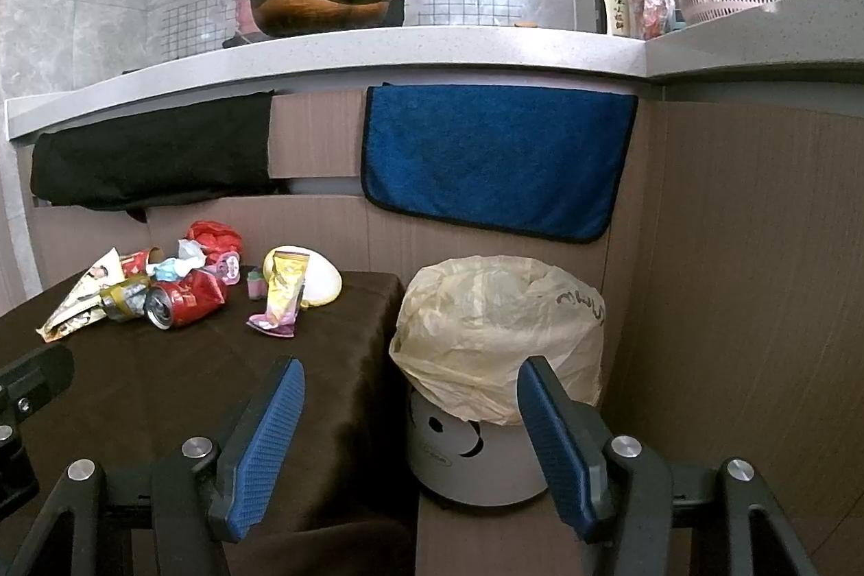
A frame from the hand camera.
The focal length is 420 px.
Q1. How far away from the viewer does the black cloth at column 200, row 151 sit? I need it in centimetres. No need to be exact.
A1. Roughly 61 cm from the viewpoint.

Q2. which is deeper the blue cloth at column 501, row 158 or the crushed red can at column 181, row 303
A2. Farther: the blue cloth

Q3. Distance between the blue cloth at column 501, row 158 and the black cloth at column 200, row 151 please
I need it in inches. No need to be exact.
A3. approx 18 in

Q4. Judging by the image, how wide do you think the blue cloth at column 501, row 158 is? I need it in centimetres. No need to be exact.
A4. The blue cloth at column 501, row 158: about 20 cm.

